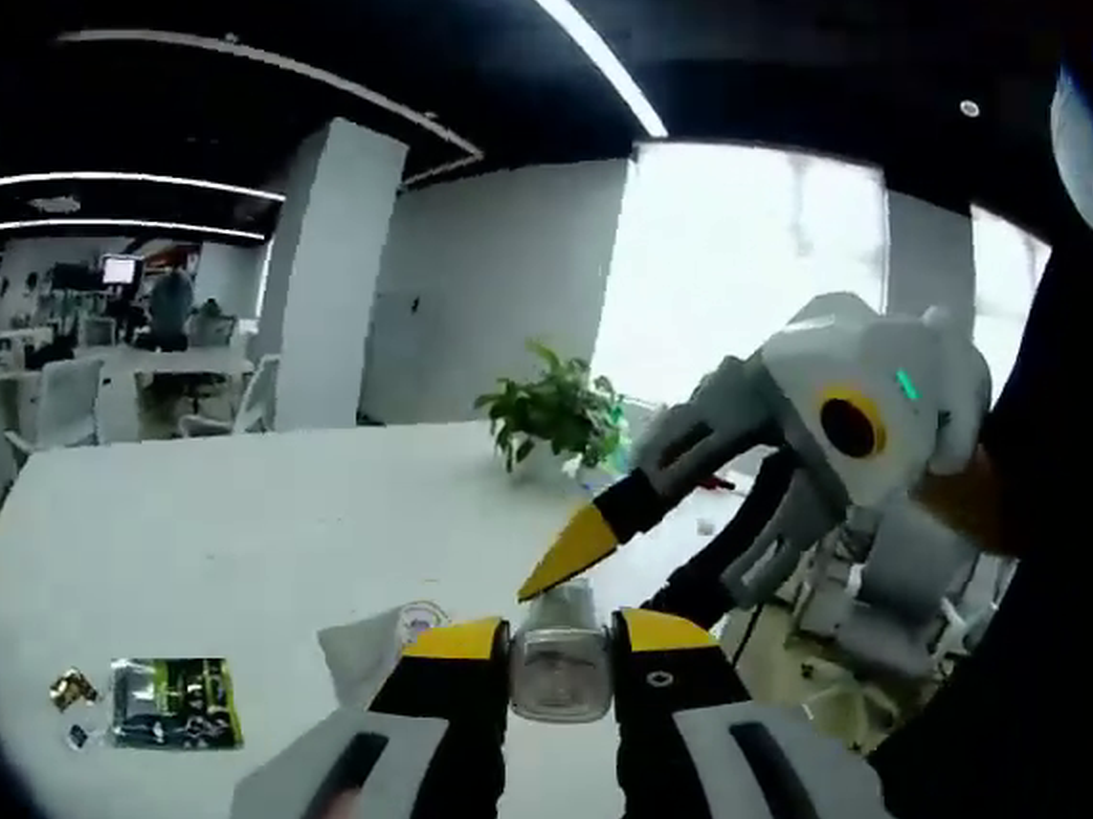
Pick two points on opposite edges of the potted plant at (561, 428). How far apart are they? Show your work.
True size ~ 34.9 cm
Opposite edges: (504, 377), (598, 461)
Size in pixels = sqrt((598 - 504)**2 + (461 - 377)**2) = 126 px
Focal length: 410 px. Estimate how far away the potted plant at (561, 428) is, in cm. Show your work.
Depth = focal length * true size / size in pixels = 410 * 34.9 / 126 = 113.6 cm
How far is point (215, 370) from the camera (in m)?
1.77
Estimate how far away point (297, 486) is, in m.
0.72
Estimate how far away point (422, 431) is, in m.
1.37
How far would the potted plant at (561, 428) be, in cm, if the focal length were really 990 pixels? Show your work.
Depth = focal length * true size / size in pixels = 990 * 34.9 / 126 = 274.2 cm
